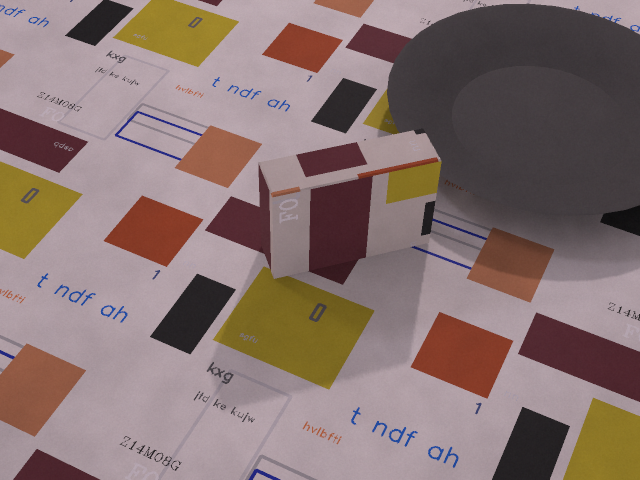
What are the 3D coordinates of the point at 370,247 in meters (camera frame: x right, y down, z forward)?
(0.027, 0.004, 0.539)

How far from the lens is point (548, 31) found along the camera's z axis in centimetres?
65.6

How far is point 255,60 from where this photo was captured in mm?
653

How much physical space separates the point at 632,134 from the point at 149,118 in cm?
29.0

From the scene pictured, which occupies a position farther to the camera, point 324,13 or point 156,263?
point 324,13

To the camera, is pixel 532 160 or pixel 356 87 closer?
pixel 532 160

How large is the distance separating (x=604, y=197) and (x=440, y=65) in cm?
14.0

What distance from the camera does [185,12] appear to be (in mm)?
685

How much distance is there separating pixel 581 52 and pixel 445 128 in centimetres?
11.5

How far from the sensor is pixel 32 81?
63.5 centimetres

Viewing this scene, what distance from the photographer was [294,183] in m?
0.49

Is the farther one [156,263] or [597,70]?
[597,70]

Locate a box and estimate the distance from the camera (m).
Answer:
(347,202), 0.507 m

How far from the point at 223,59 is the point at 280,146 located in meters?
0.09

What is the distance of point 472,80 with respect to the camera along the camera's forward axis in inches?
25.14

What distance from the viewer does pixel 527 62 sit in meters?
0.65

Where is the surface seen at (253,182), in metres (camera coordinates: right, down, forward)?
(-0.038, -0.033, 0.581)

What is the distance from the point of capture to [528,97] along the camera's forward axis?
62.9 centimetres
